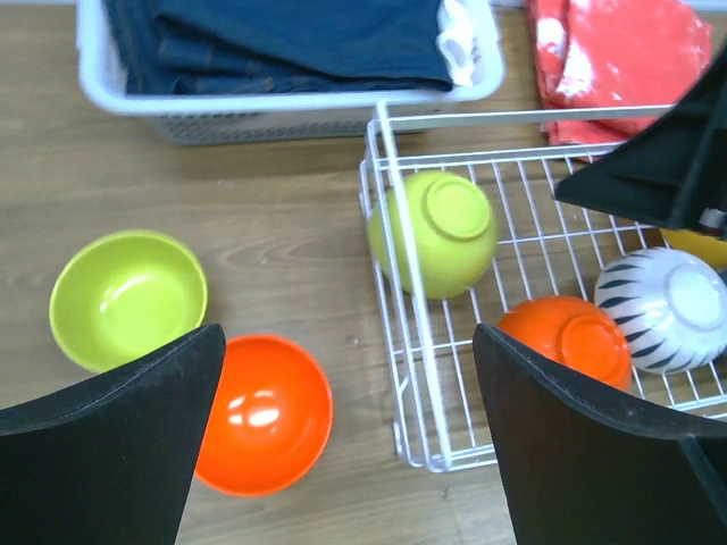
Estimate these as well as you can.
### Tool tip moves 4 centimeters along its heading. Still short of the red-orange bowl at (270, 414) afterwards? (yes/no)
yes

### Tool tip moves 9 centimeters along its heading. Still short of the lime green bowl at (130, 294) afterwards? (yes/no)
yes

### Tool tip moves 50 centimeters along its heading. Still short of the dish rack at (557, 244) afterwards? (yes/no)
no

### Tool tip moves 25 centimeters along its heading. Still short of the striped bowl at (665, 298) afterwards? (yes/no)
no

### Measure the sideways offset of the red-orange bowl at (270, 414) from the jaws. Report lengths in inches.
Roughly 2.7 inches to the left.

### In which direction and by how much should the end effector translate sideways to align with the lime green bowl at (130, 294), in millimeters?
Estimate: 193 millimeters to the left.

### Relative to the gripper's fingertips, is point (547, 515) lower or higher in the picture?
Point (547, 515) is lower in the picture.

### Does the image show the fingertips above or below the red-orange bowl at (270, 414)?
In the image, the fingertips are above the red-orange bowl at (270, 414).

